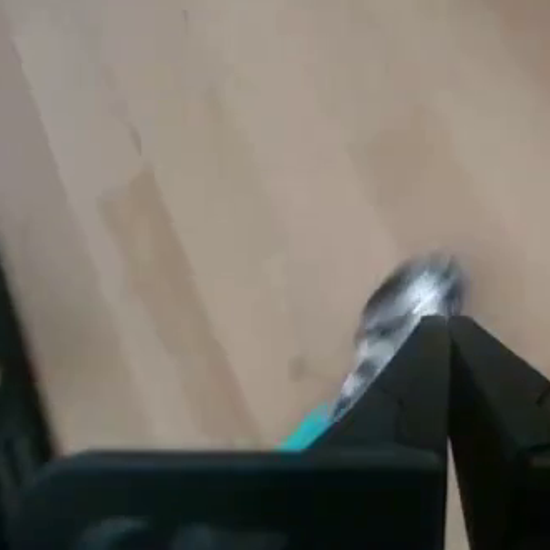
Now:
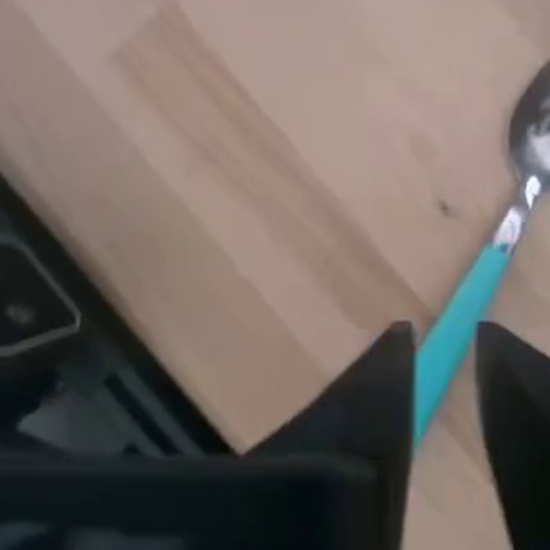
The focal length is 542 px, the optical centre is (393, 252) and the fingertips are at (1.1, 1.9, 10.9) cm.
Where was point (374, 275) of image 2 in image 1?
[232, 402]
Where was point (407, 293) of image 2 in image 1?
[251, 421]
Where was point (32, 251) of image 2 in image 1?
out of view
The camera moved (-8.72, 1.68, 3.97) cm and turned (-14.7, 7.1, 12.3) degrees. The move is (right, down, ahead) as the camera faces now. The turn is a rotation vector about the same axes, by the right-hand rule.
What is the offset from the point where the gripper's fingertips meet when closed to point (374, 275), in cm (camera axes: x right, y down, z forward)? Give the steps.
Same point in image 1: (232, 402)
Lens distortion: small
With the camera's turn undone = (232, 402) rotated by (14.7, -7.1, -12.3) degrees = (187, 301)
Disparity in x = 187 - 374 = -187 px
Pixels from centre = 187 - 393 = -206 px
Depth = (focal length * move right - pixels from centre * move ahead) / disparity = (542 * (-8.72) - (-206) * 3.97) / (-187) = (-4726.24 - (-817.82)) / (-187) = -3908.42 / (-187) = 20.9 cm
Right of the camera = (x - centre x) * depth / focal length = (374 - 393) * 20.9 / 542 = -0.7 cm
Down from the camera = (y - centre y) * depth / focal length = (275 - 252) * 20.9 / 542 = 0.9 cm
From the fingertips = (right, down, depth) - fingertips = (-0.7, 0.9, 20.9) - (1.1, 1.9, 10.9) = (-1.8, -1.0, 10.0) cm
Would closing now pinch that exact spot? no
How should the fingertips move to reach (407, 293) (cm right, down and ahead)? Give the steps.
Same point in image 1: (251, 421)
Lens distortion: small
With the camera's turn undone = (251, 421) rotated by (14.7, -7.1, -12.3) degrees = (211, 314)
Disparity in x = 211 - 407 = -196 px
Pixels from centre = 211 - 393 = -182 px
Depth = (focal length * move right - pixels from centre * move ahead) / disparity = (542 * (-8.72) - (-182) * 3.97) / (-196) = (-4726.24 - (-722.54)) / (-196) = -4003.7 / (-196) = 20.4 cm
Right of the camera = (x - centre x) * depth / focal length = (407 - 393) * 20.4 / 542 = 0.5 cm
Down from the camera = (y - centre y) * depth / focal length = (293 - 252) * 20.4 / 542 = 1.5 cm
From the fingertips = (right, down, depth) - fingertips = (0.5, 1.5, 20.4) - (1.1, 1.9, 10.9) = (-0.6, -0.4, 9.5) cm
Would closing now pinch that exact spot? no
